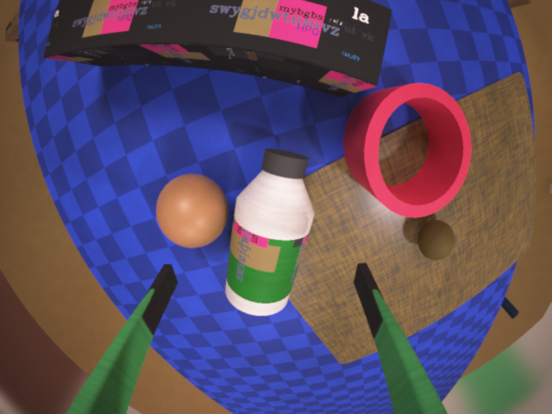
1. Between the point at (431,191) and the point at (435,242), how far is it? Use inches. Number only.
2.1
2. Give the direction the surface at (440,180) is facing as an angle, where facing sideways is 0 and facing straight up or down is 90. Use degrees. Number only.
0
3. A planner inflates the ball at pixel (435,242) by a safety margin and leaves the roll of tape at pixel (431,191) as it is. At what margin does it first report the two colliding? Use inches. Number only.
1.4
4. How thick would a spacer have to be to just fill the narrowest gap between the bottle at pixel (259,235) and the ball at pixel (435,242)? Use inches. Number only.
4.5
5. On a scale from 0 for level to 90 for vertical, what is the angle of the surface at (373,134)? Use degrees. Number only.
0
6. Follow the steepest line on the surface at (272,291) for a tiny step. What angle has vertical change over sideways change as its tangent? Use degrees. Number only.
20
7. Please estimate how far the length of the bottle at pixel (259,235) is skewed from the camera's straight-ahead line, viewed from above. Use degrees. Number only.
11
